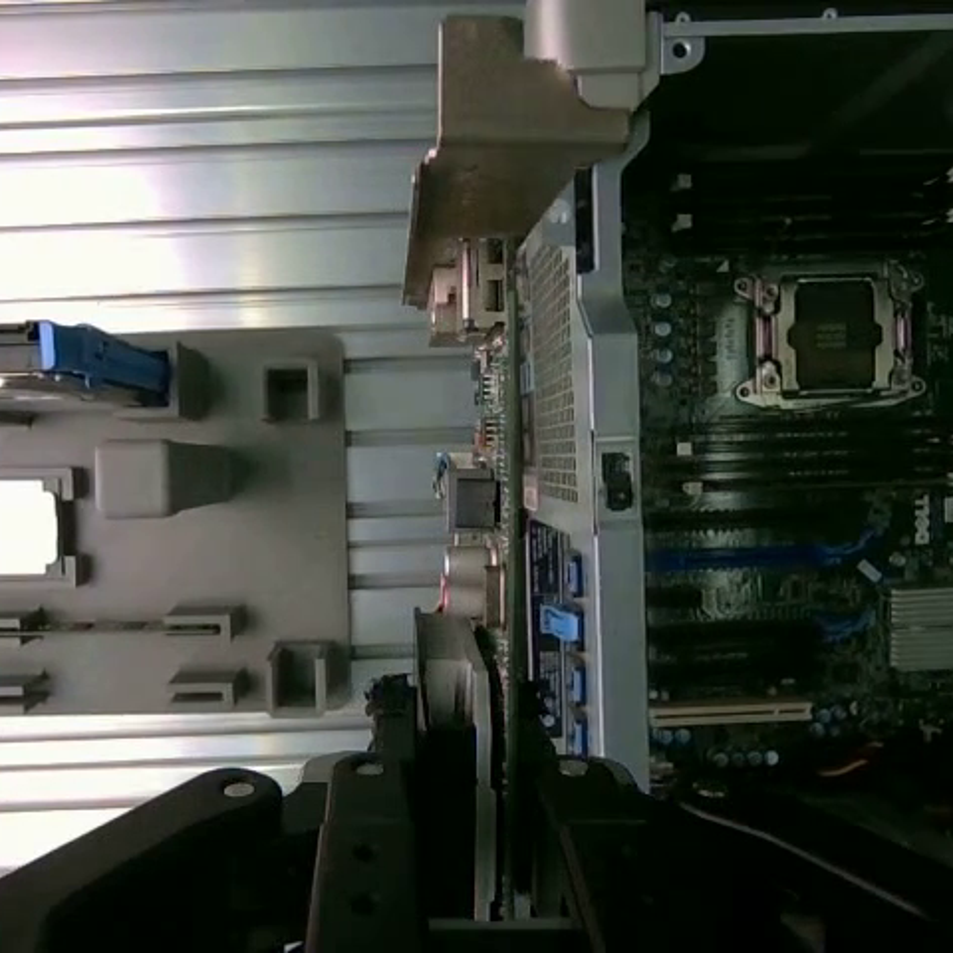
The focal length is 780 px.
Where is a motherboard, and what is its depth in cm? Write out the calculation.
Pixel: (844, 318)
Opposite edges: (836, 165), (850, 762)
Apparent span = √((850 − 836)² + (762 − 165)²) = 597 px
True span ≈ 30.9 cm
Depth = focal length × true span / apparent span = 780 × 30.9 / 597 = 40.4 cm
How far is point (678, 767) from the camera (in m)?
0.419
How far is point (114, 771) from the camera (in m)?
0.441
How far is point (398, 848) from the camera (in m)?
0.086
